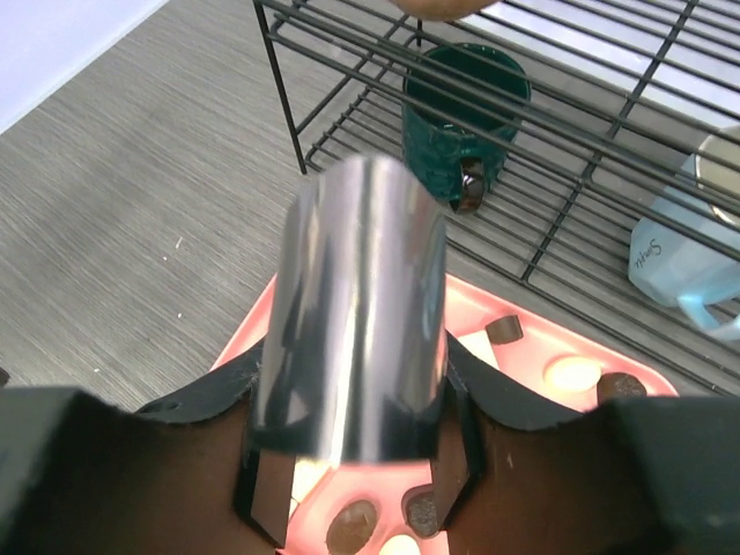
[request] is the gripper right of the pink tray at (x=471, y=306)
[reply] no
[request] distance from camera to the pink tray? A rough figure will do. Say it as you would aloud.
[reply] thirty-five centimetres
[request] What depth would a depth sensor at the camera report for the shiny metal cylinder? A rough figure will do. Say it as you would aloud.
[reply] eight centimetres
